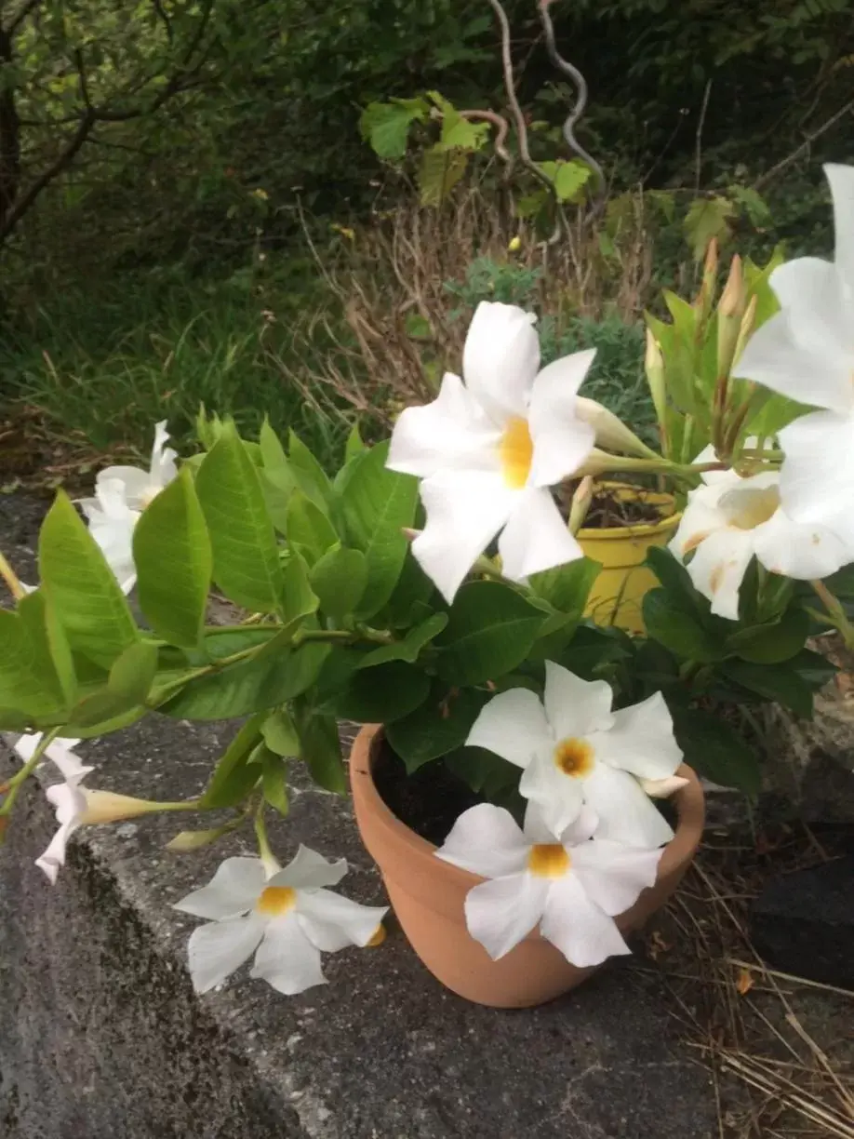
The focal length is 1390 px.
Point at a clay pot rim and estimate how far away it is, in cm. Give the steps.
Position in the image: (466, 877)
Opposite edges: (364, 802), (701, 833)
Size in pixels = √((701 - 364)² + (833 - 802)²) = 338 px
True size ≈ 17.2 cm
Distance from the camera = focal length × true size / size in pixels = 1390 × 17.2 / 338 = 70.7 cm
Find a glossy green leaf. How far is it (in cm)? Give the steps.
Position in the image: (239, 527)
Opposite edges: (223, 428), (258, 610)
Size in pixels = √((258 - 223)² + (610 - 428)²) = 185 px
True size ≈ 7.5 cm
Distance from the camera = focal length × true size / size in pixels = 1390 × 7.5 / 185 = 56.4 cm
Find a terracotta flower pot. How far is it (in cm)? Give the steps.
Position in the image: (448, 889)
Opposite edges: (384, 878), (640, 923)
Size in pixels = √((640 - 384)² + (923 - 878)²) = 260 px
True size ≈ 13.6 cm
Distance from the camera = focal length × true size / size in pixels = 1390 × 13.6 / 260 = 72.7 cm
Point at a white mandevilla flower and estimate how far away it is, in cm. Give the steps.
Position in the image: (496, 452)
Opposite edges: (452, 598), (520, 309)
Size in pixels = √((520 - 452)² + (598 - 309)²) = 297 px
True size ≈ 11.0 cm
Distance from the camera = focal length × true size / size in pixels = 1390 × 11.0 / 297 = 51.5 cm
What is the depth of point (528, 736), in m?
0.60
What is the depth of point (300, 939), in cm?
63.7
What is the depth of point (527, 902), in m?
0.60
